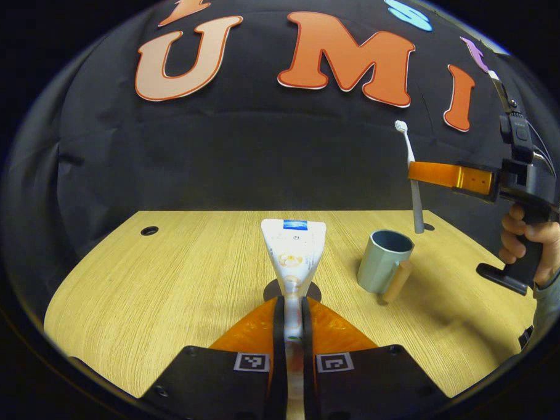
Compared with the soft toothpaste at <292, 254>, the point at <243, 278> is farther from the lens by 24 cm.
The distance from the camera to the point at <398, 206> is 75 cm.
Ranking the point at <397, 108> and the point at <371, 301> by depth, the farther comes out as the point at <397, 108>.
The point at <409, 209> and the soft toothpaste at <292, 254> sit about 86 cm from each other.
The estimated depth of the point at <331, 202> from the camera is 71 cm.
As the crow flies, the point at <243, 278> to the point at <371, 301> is 26 cm.
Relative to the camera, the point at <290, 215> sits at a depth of 67 cm.
